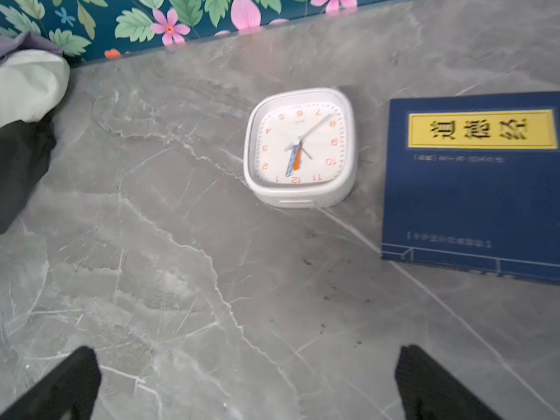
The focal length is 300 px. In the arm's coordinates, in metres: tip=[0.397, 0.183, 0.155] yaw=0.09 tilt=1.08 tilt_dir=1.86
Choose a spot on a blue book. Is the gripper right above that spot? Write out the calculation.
Blue book: at (524, 187)
Spot straight below the gripper: (311, 380)
Gap right in the image: about 0.156 m
Gap up in the image: about 0.099 m
Image right, in the arm's axes = (cos(yaw), sin(yaw)) = (cos(0.09), sin(0.09)) = (0.996, 0.090)
Image up, in the arm's axes = (-sin(yaw), cos(yaw)) = (-0.090, 0.996)
Move = gap right * image right + gap up * image up = 0.156 * (0.996, 0.090) + 0.099 * (-0.090, 0.996) = (0.146, 0.113) m
New position = tip + move = (0.397, 0.183) + (0.146, 0.113) = (0.543, 0.296) m
Distance to move = sqrt(0.146^2 + 0.113^2) = 0.185 m
Lined up (within 0.02 m)? 0.185 >= 0.02, so no
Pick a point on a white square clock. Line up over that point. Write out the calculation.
White square clock: at (301, 145)
Spot straight below the gripper: (311, 380)
Gap right in the image: about 0.018 m, ignoring height (the point only appears left of the landing spot because of the viewpoint)
Gap up in the image: about 0.150 m
Image right, in the arm's axes = (cos(yaw), sin(yaw)) = (cos(0.09), sin(0.09)) = (0.996, 0.090)
Image up, in the arm's axes = (-sin(yaw), cos(yaw)) = (-0.090, 0.996)
Move = gap right * image right + gap up * image up = 0.018 * (0.996, 0.090) + 0.150 * (-0.090, 0.996) = (0.004, 0.151) m
New position = tip + move = (0.397, 0.183) + (0.004, 0.151) = (0.401, 0.334) m
Distance to move = sqrt(0.004^2 + 0.151^2) = 0.151 m
Lined up before moving (within 0.02 m)? 0.151 >= 0.02, so no
